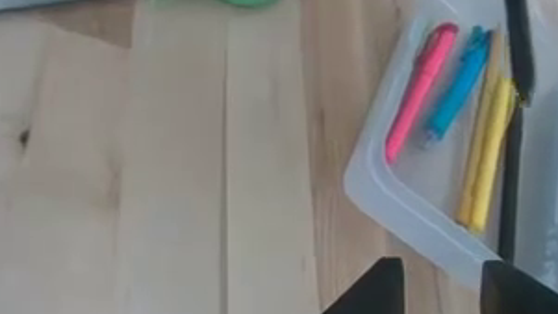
Estimate depth: pixel (149, 97).

10.3 inches

Taking pixel (356, 236) as the reference, how far behind it is pixel (551, 183) in depth?

2.4 inches

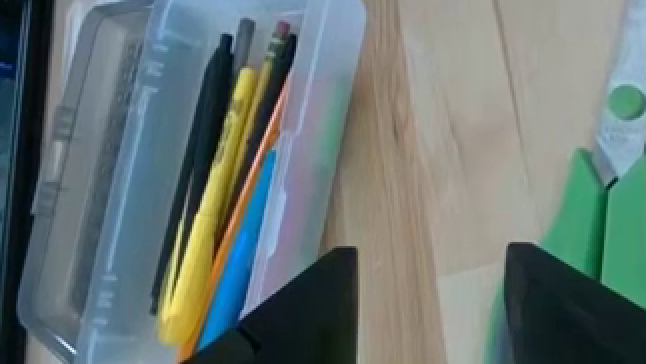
Estimate depth: pixel (167, 323).

12.5 inches

Taking pixel (579, 45) as the reference, how far behind it is pixel (241, 171) in depth?

4.2 inches

